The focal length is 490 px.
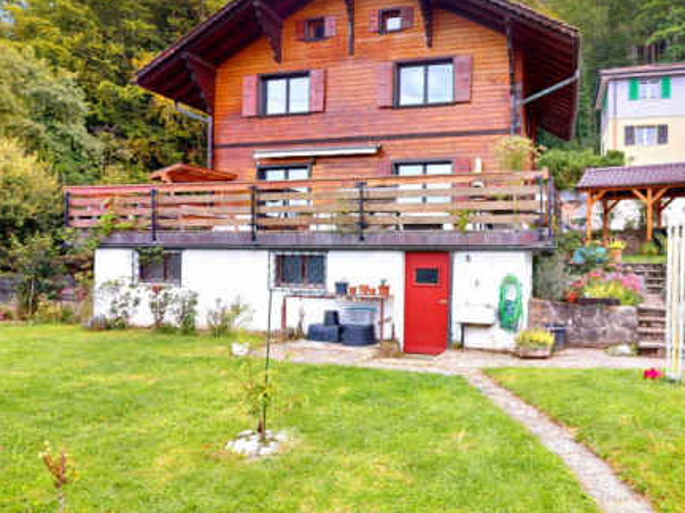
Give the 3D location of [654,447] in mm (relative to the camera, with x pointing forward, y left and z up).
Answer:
(4095, -2880, -1771)

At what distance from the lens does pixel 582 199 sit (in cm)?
2722

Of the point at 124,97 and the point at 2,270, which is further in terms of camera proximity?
the point at 124,97

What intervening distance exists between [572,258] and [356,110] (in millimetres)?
6743

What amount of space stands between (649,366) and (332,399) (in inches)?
203

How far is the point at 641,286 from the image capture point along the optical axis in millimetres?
10779

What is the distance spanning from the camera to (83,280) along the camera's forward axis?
44.9 ft

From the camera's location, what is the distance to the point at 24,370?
8378 mm

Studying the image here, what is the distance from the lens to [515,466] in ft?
13.5

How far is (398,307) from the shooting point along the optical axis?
389 inches

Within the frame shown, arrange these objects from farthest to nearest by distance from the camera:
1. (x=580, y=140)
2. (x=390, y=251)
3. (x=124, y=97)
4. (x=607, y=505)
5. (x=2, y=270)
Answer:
(x=580, y=140)
(x=124, y=97)
(x=2, y=270)
(x=390, y=251)
(x=607, y=505)

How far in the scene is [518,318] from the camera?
8.93 m

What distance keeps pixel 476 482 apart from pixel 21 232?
59.0 ft

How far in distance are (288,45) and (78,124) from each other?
15.3m

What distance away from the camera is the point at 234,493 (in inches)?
161

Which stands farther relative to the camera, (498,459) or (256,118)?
(256,118)

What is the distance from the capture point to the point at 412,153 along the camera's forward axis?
12.4 metres

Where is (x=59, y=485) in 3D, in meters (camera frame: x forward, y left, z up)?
(3.37, 1.69, -1.41)

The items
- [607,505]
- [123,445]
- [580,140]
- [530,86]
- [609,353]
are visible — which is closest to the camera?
[607,505]

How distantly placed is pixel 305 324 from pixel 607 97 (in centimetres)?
2804

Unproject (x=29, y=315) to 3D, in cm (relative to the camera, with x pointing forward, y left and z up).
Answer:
(1439, 788, -154)

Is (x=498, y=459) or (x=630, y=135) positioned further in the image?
(x=630, y=135)

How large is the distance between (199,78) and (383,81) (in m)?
5.34
